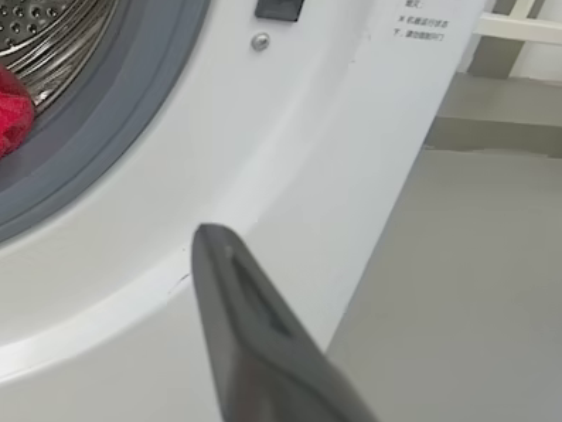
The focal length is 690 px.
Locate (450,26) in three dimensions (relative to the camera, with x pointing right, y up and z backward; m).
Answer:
(0.074, 0.084, -0.344)

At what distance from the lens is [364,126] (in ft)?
1.172

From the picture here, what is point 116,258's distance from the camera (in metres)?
0.362

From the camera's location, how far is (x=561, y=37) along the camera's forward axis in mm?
1672

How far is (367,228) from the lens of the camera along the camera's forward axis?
399mm

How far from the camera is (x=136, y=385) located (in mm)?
399

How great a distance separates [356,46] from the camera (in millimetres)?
331

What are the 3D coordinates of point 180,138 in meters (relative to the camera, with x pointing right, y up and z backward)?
(-0.048, 0.035, -0.339)

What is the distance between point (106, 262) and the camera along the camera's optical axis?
0.361 metres

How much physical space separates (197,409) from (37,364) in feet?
0.371

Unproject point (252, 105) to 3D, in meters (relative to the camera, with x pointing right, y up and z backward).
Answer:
(-0.014, 0.051, -0.344)

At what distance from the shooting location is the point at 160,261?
0.373 metres

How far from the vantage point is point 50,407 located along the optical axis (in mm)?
382
